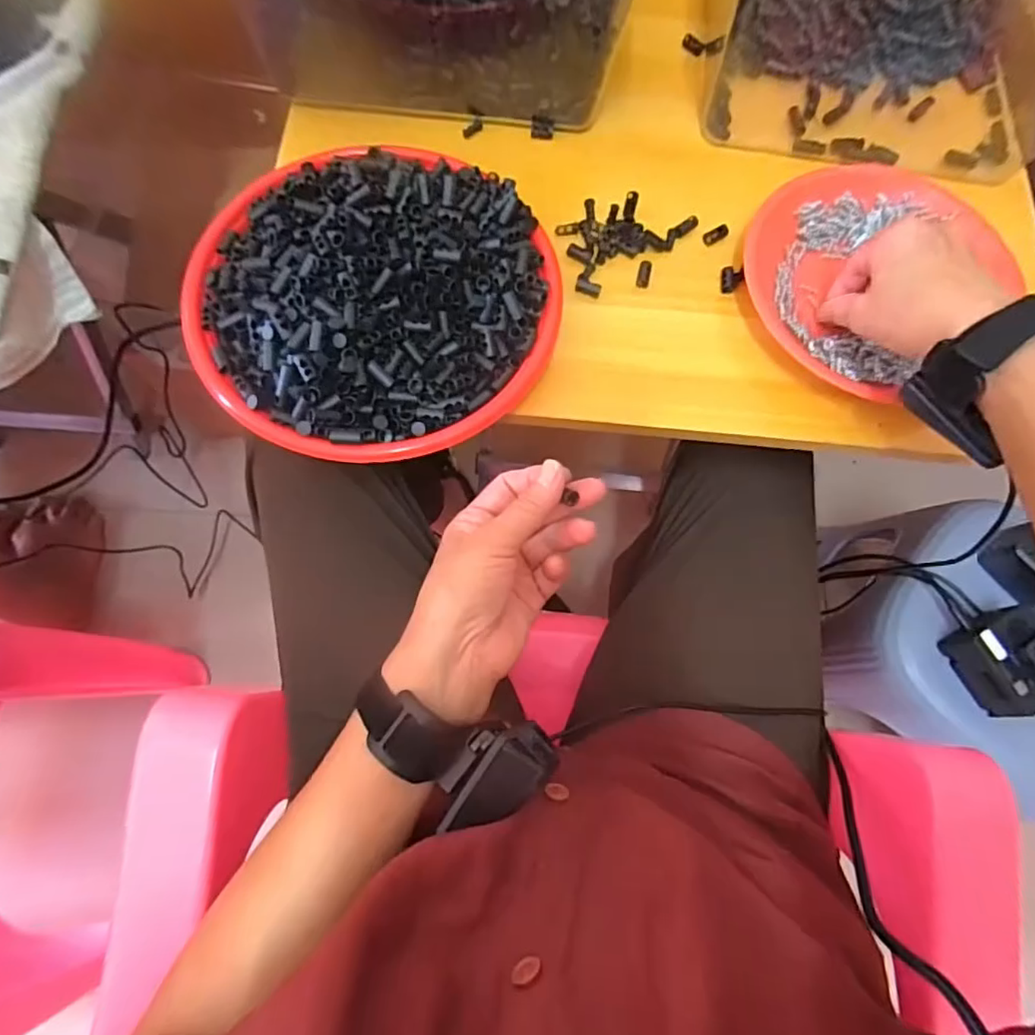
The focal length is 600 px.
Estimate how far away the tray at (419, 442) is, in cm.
38.9
